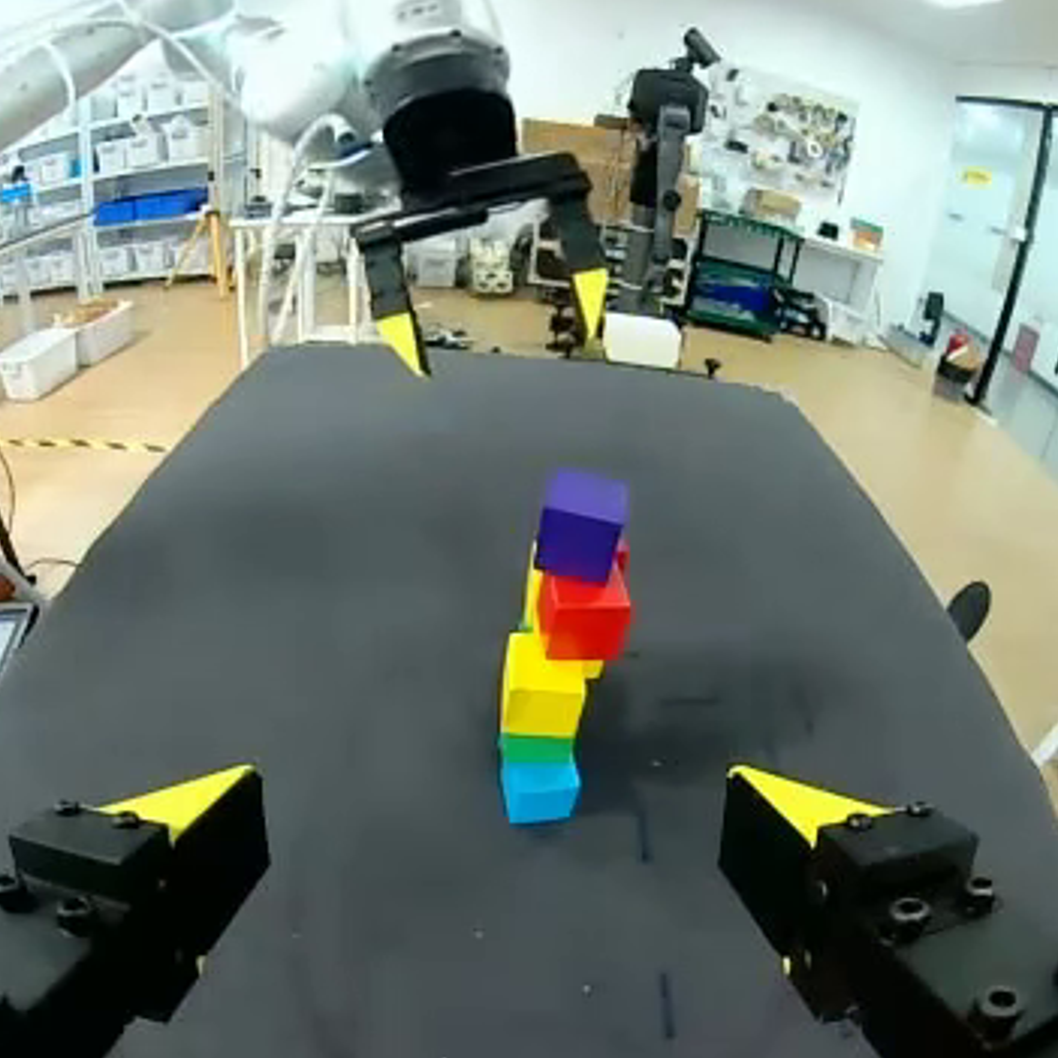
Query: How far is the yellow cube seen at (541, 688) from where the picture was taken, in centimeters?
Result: About 24.3 cm.
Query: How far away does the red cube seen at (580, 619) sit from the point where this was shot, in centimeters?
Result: About 24.0 cm.
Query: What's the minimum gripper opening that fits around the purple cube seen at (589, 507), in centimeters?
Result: About 3.0 cm.
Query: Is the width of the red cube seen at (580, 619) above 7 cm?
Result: No.
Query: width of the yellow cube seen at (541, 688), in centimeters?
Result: About 3.1 cm.
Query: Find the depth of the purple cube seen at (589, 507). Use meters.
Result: About 0.235 m.
